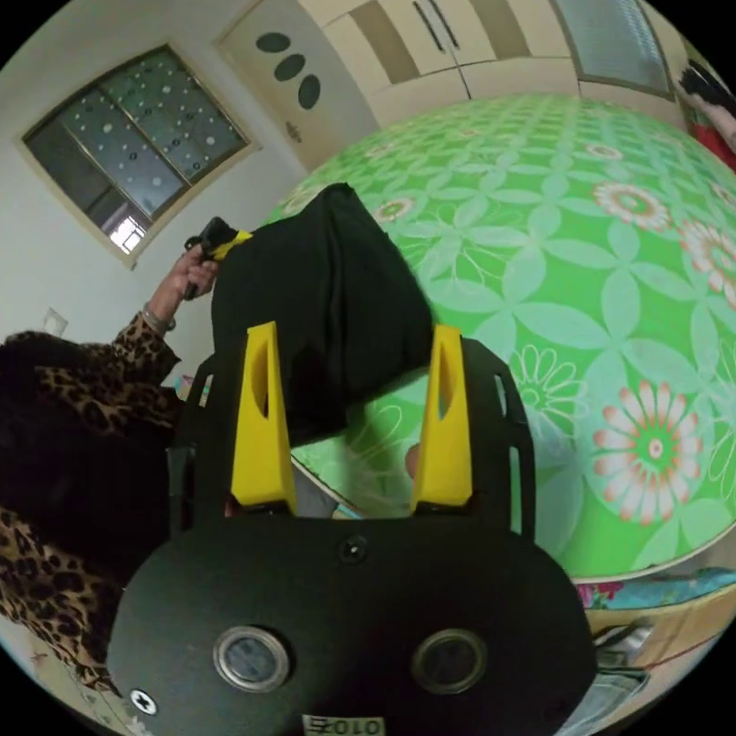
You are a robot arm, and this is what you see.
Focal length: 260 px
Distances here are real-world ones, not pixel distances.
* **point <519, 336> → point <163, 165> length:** 2373 mm
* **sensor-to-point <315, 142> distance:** 1677 mm
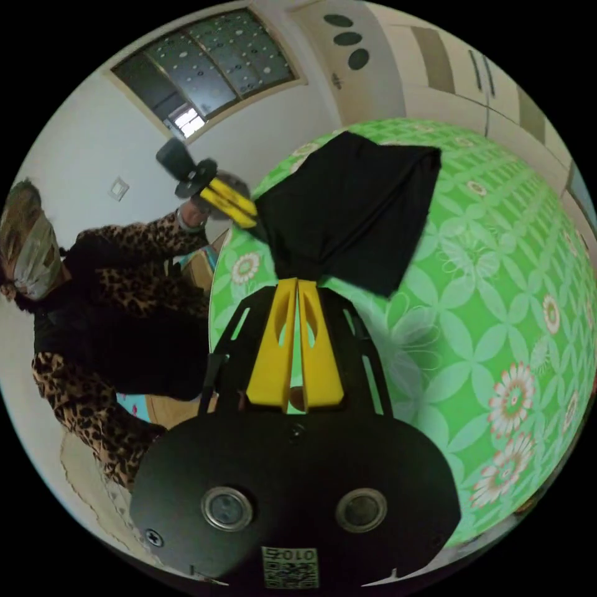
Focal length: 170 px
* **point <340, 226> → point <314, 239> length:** 52 mm
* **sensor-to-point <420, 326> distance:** 197 mm
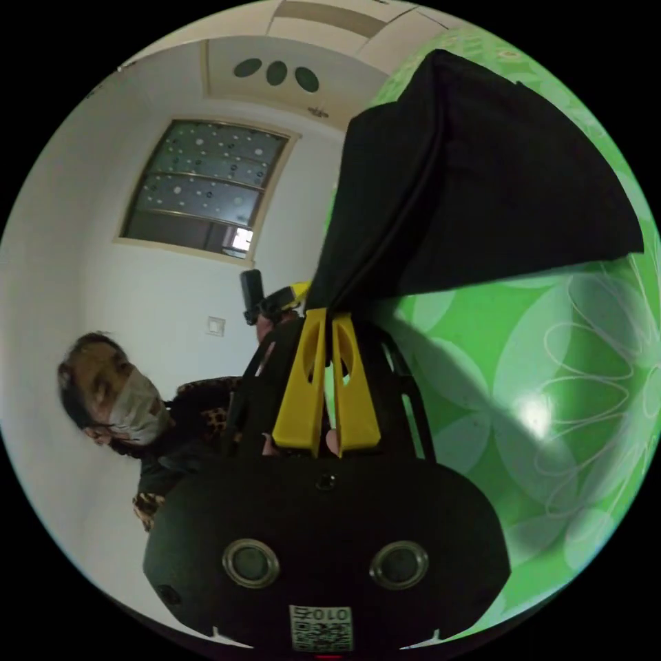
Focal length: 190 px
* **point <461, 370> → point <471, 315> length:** 37 mm
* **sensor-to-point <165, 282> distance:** 1433 mm
